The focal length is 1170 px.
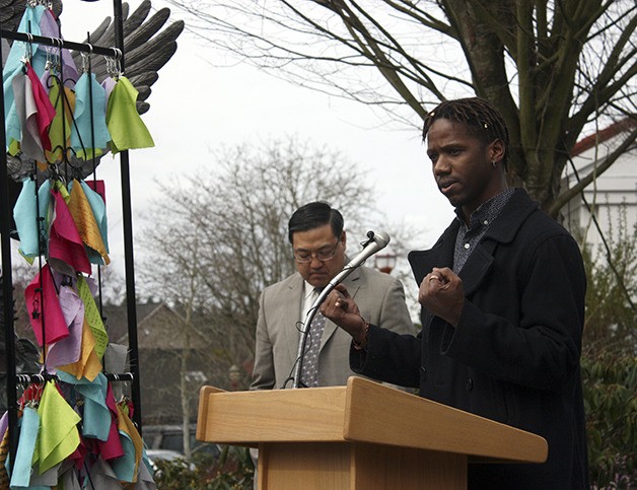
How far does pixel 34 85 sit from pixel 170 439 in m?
31.3

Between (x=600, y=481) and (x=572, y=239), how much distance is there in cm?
435

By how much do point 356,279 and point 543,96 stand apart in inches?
82.6

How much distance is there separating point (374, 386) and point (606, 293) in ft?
41.5

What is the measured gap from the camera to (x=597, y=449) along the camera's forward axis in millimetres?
7105

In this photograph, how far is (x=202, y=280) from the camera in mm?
29953

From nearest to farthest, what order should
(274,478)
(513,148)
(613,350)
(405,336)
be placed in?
(274,478), (405,336), (513,148), (613,350)

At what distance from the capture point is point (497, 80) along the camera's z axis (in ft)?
22.1

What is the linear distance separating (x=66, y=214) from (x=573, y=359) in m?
1.89

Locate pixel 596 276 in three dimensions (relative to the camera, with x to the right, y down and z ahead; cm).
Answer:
(356, 40, 1491)

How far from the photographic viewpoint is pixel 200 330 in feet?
105

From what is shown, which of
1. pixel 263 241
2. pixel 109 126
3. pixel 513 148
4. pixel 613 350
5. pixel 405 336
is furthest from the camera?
pixel 263 241

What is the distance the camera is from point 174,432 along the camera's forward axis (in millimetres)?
32562

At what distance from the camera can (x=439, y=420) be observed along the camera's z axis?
252 cm

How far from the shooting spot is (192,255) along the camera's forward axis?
2991 centimetres

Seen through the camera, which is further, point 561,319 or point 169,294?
point 169,294

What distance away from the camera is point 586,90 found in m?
6.95

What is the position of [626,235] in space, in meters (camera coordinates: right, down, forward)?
(4.30, -0.13, 16.27)

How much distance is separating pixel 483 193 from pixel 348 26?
4.06 meters

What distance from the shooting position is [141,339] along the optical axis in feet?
124

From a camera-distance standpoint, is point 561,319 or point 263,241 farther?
point 263,241

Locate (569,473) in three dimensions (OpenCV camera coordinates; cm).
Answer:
(63, 57, 292)

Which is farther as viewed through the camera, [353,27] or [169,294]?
[169,294]
